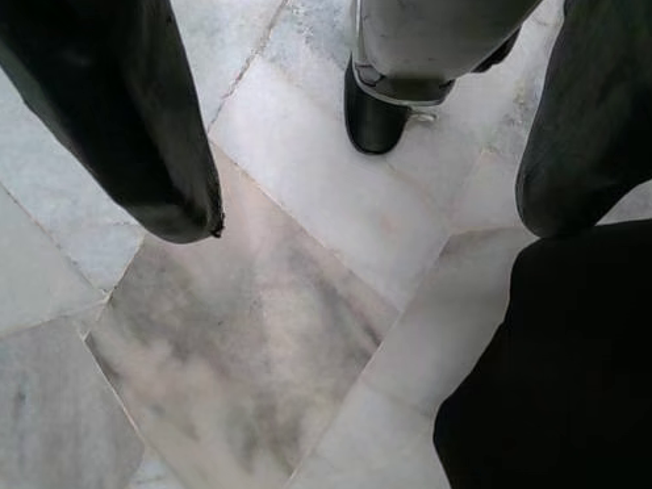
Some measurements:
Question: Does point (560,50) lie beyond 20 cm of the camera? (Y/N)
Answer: N

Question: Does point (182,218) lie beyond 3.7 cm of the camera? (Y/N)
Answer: Y

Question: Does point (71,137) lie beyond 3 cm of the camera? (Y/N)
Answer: Y

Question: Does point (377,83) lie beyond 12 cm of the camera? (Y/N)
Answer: Y

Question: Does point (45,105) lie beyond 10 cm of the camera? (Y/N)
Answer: N

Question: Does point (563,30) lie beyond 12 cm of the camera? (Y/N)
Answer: N

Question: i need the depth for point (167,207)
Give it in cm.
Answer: As far as I can tell, point (167,207) is 8.0 cm from the camera.

